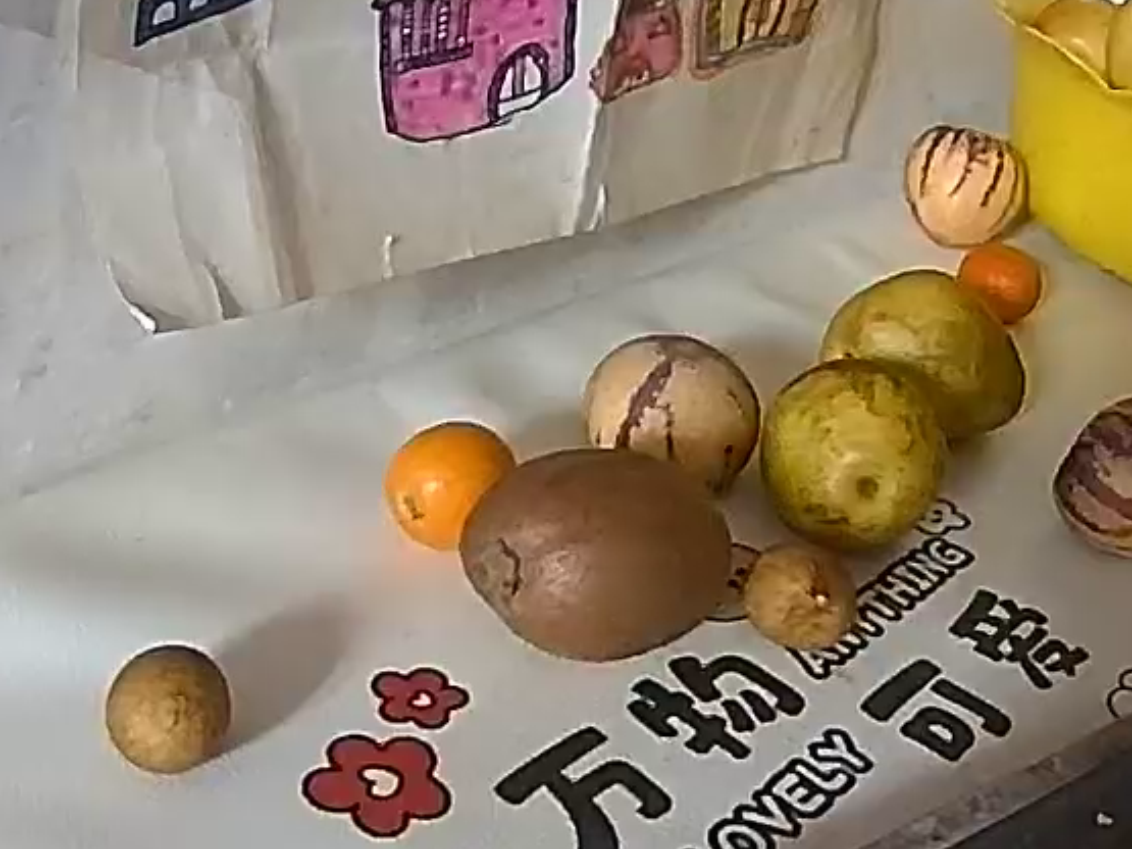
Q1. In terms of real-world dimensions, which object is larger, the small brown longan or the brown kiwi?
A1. The brown kiwi.

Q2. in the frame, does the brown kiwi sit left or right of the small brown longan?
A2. Right.

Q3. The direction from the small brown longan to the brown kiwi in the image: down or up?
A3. Up.

